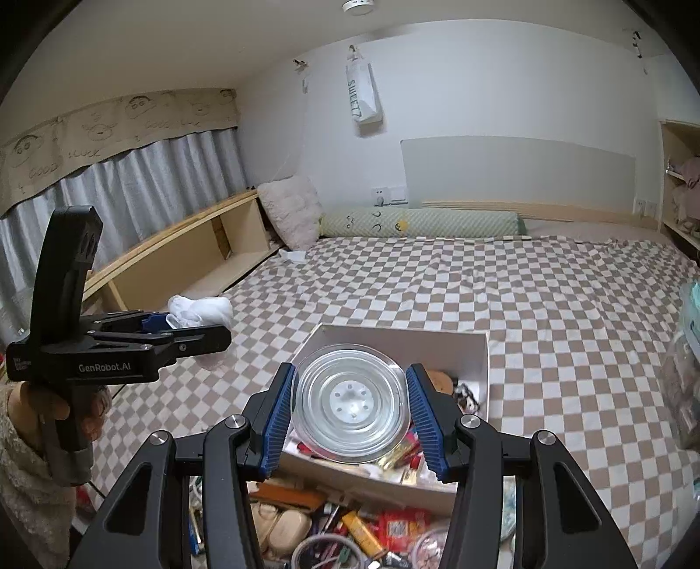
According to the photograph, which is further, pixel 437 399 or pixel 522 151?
pixel 522 151

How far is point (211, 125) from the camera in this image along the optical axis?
102.3 centimetres

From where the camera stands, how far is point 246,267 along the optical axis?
1058 millimetres

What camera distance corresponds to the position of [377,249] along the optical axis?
1.049 metres

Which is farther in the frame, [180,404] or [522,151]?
[522,151]

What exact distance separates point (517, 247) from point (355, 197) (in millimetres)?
778

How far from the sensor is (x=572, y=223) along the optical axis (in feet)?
2.871

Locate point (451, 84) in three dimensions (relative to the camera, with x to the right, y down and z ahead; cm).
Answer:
(40.6, -89.1, 79.0)

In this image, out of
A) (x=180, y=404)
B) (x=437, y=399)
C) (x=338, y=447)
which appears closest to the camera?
(x=437, y=399)

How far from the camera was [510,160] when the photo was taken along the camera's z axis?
34.89 inches

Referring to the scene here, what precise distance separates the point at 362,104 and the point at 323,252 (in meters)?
0.652

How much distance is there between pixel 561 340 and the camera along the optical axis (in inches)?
18.01

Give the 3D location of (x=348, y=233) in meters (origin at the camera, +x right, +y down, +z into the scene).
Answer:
(-0.017, -0.305, 1.188)

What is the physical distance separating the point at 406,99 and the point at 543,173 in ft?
2.185

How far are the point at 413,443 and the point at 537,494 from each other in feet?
1.116

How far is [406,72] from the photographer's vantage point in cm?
81.9

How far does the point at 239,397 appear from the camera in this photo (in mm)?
523
